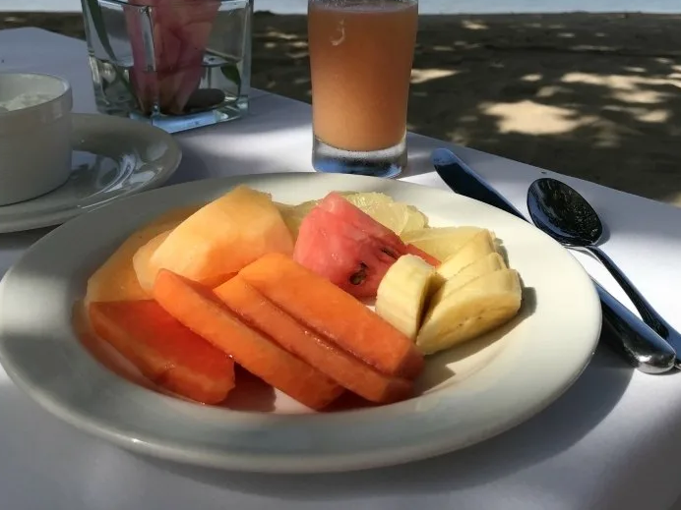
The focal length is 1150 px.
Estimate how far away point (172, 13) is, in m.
0.729
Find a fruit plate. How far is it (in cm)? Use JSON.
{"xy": [289, 428], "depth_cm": 39.2}
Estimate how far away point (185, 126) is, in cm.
76.8
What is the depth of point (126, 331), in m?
0.438
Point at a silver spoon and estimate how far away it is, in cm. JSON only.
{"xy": [585, 237], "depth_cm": 55.8}
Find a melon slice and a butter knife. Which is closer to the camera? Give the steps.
Melon slice: at (310, 344), depth ~ 42.5 cm
Butter knife: at (611, 308), depth ~ 47.4 cm
Comparison: 42.5 < 47.4
Answer: melon slice
